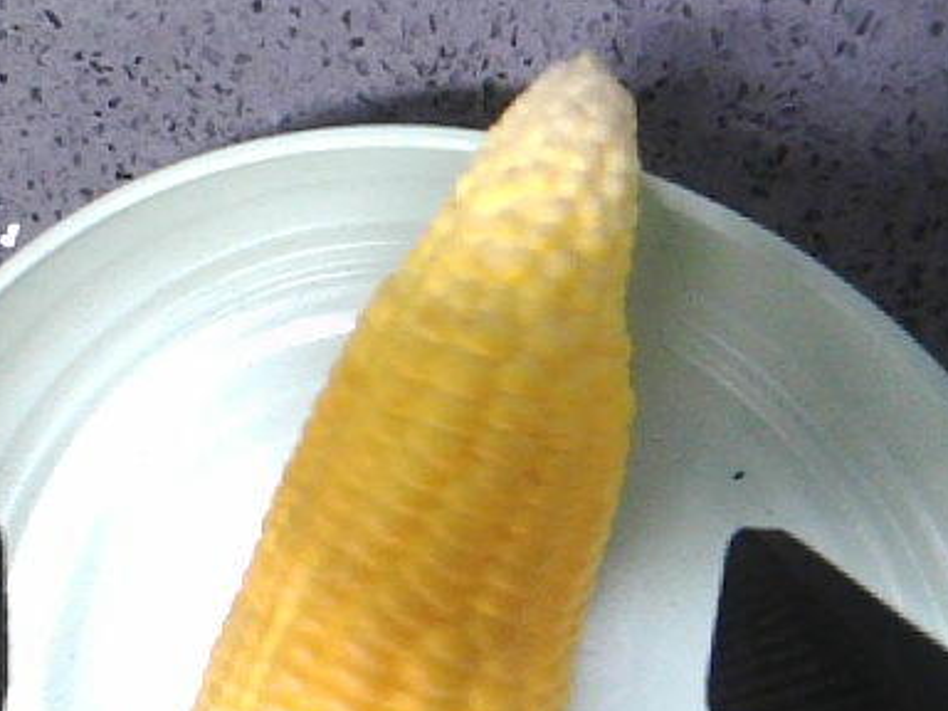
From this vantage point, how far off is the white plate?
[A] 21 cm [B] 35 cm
A
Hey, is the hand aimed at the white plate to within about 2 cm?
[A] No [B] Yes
A
